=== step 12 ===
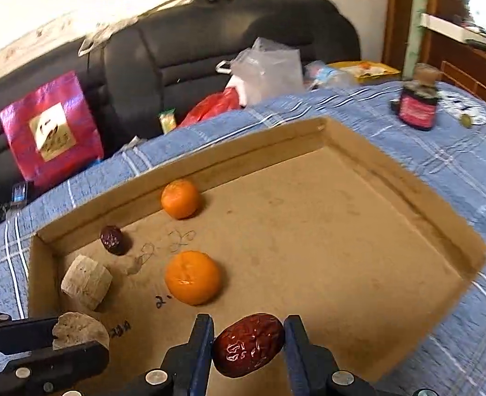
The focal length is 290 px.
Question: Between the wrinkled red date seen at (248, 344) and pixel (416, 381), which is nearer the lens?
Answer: the wrinkled red date seen at (248, 344)

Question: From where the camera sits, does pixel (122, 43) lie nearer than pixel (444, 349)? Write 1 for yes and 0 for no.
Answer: 0

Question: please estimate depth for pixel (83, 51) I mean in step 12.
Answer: 0.801 meters

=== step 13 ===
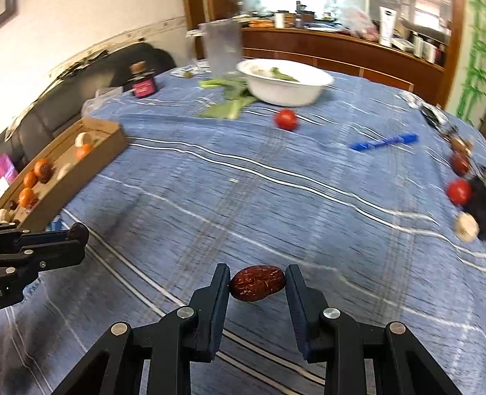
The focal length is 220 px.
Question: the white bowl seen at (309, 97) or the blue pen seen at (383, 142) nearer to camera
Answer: the blue pen

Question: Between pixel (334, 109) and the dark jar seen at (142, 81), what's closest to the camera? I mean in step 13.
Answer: pixel (334, 109)

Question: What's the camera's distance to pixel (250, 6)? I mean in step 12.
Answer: 0.945 meters

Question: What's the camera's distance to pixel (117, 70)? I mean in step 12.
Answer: 0.887 meters

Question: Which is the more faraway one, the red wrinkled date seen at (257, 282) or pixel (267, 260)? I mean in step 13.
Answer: pixel (267, 260)

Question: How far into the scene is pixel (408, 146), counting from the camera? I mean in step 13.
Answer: 0.243 meters

